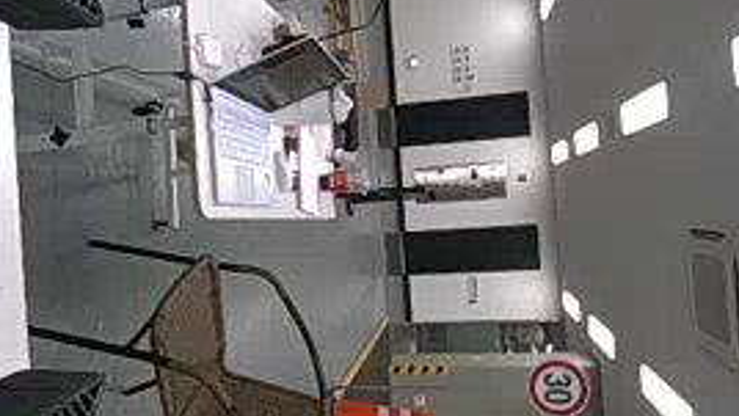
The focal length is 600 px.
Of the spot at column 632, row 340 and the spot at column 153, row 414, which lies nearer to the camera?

The spot at column 153, row 414.

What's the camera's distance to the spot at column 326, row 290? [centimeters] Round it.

Around 530 centimetres.

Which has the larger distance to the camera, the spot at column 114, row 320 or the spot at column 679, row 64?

The spot at column 679, row 64.

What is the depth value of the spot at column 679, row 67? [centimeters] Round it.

Around 438 centimetres.

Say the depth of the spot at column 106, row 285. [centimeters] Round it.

Around 196 centimetres.

